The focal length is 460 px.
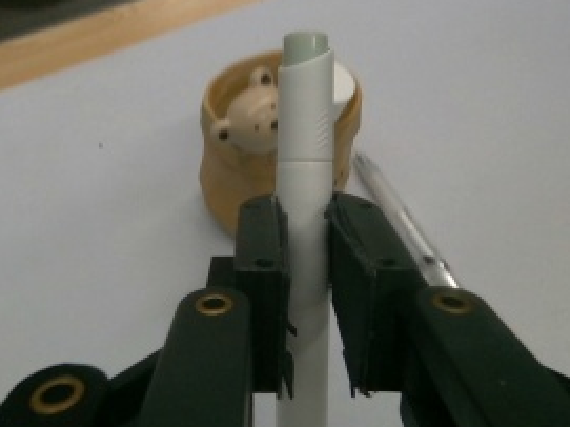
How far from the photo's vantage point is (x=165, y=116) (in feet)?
1.041

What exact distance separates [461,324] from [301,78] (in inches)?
2.30

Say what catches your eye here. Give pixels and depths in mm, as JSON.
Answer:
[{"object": "pen", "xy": [306, 112], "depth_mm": 99}, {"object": "small wooden cup", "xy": [226, 179], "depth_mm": 222}]

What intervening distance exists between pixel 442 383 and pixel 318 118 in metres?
0.058

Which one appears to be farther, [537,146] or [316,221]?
[537,146]

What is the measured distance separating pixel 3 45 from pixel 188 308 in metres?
0.432

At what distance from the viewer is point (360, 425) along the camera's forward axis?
20.9 cm

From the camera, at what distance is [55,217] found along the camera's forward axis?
10.39 inches

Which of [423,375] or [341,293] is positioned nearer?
[423,375]

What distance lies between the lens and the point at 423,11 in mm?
406

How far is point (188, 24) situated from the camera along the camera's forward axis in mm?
419

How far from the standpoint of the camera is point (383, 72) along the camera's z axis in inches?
13.93

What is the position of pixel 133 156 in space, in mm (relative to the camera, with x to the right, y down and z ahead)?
(-100, -37, 294)

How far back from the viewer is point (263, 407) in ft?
0.675

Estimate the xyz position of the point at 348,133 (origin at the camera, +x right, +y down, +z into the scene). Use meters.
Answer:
(0.029, -0.038, 0.218)

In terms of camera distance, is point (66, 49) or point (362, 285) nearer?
point (362, 285)

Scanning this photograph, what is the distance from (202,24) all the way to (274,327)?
36.1 centimetres

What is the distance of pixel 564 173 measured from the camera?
30.2cm
